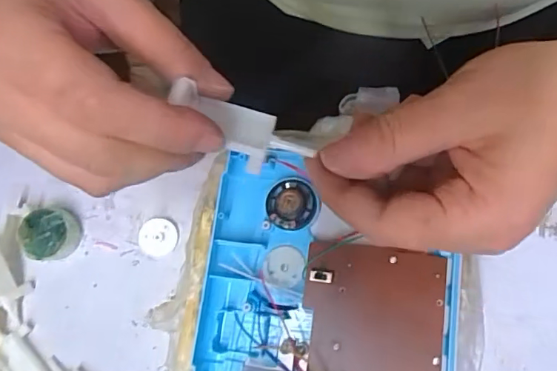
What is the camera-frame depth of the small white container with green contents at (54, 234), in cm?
31.1
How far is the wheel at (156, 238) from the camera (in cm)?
31.1
